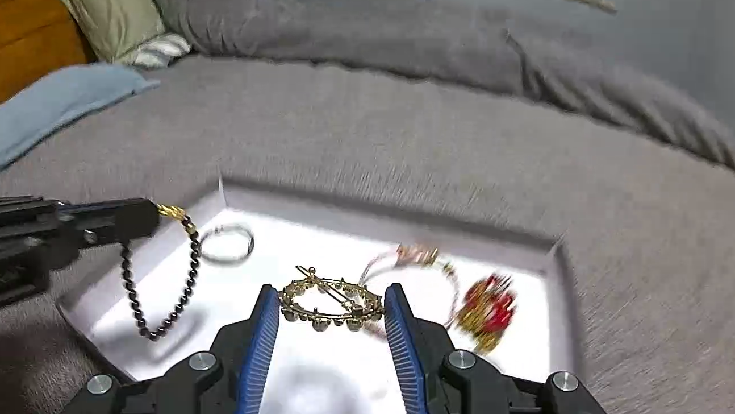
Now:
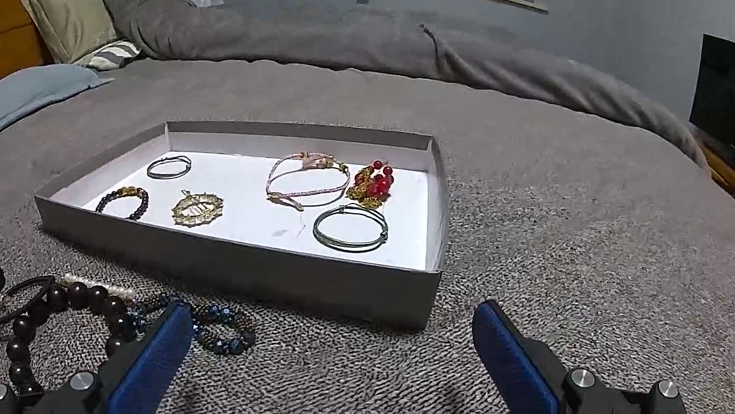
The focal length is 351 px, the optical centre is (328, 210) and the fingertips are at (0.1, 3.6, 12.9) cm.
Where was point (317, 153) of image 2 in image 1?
[417, 245]
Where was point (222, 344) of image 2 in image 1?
out of view
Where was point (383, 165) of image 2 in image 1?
[502, 283]
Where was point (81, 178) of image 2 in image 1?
[113, 267]
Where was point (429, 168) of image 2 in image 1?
[548, 271]
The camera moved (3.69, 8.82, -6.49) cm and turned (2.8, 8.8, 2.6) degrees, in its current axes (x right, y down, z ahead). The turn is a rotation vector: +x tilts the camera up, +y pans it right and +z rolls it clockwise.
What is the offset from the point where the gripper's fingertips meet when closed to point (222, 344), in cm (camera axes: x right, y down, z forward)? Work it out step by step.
Match in image 1: out of view, so can't triangulate
Estimated depth ≈ 14.3 cm
Right of the camera ≈ -4.7 cm
Down from the camera ≈ 6.0 cm
From the fingertips = (right, down, depth) - fingertips = (-4.7, 6.0, 14.3) - (0.1, 3.6, 12.9) = (-4.8, 2.4, 1.4) cm
Is that point where the fingertips would close? no
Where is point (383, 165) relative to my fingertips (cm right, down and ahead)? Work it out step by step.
Match in image 1: (502, 283)
Lens distortion: large, but it mostly cancels out here
Corrected for the turn = (502, 283) rotated by (-2.8, -8.8, -2.6) degrees = (444, 290)
Disparity in y = 290 - 165 = 125 px
Pixels from centre = 290 - 210 = 80 px
Depth = (focal length · move down - pixels from centre · move ahead) / disparity = (351 · 8.82 - 80 · (-6.49)) / 125 = (3095.82 - (-519.2)) / 125 = 3615.02 / 125 = 28.9 cm
Right of the camera = (x - centre x) · depth / focal length = (383 - 328) · 28.9 / 351 = 4.5 cm
Down from the camera = (y - centre y) · depth / focal length = (165 - 210) · 28.9 / 351 = -3.7 cm
From the fingertips = (right, down, depth) - fingertips = (4.5, -3.7, 28.9) - (0.1, 3.6, 12.9) = (4.4, -7.3, 16.0) cm
Is that point where the fingertips would close? no
